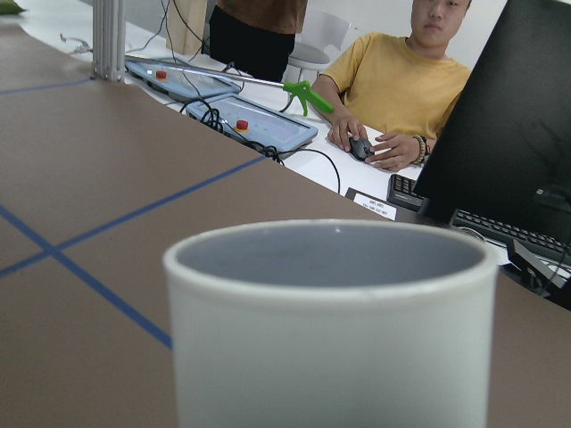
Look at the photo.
[request] Tell me which of the point at (197,60) and the point at (442,327) is more distant from the lens.
[reply] the point at (197,60)
[request] What depth does the camera see the point at (501,284) at?
[reply] 581 mm
[request] What distance separates the point at (198,371) from the camera?
[reply] 100 mm
[request] Find the distance between the point at (373,74) and the point at (501,284).
[reply] 995 mm
[request] Is the point at (373,74) further back in the scene than the point at (331,164)? (Y/N)
[reply] Y
[request] I want to know how far the point at (293,174) is from the camera.
[reply] 716 mm
